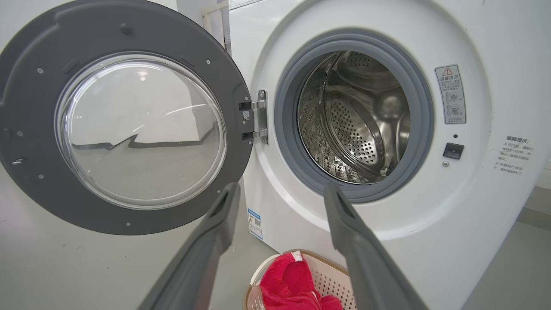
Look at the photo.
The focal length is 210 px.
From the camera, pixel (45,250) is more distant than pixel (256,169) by 149 millimetres.
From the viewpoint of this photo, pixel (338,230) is 85 millimetres away.
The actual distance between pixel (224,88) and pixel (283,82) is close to 136 millimetres.
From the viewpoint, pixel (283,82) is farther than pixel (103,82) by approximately 137 millimetres.
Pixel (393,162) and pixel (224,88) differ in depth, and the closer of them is pixel (224,88).
